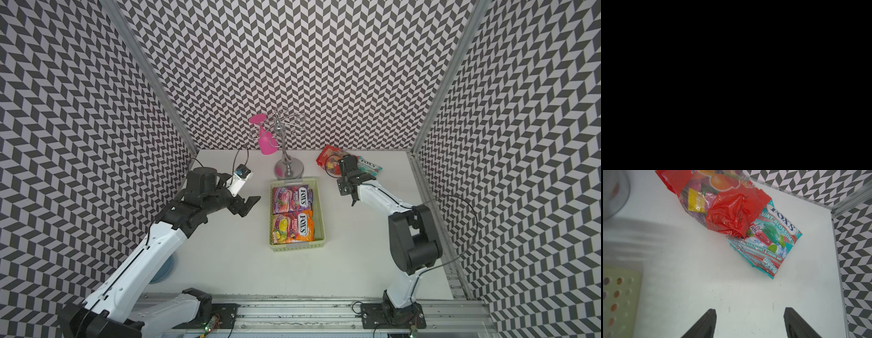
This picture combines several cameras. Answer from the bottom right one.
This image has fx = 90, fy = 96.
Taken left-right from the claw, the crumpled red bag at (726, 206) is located 31 mm to the left.
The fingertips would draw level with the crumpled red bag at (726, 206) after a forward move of 120 mm.
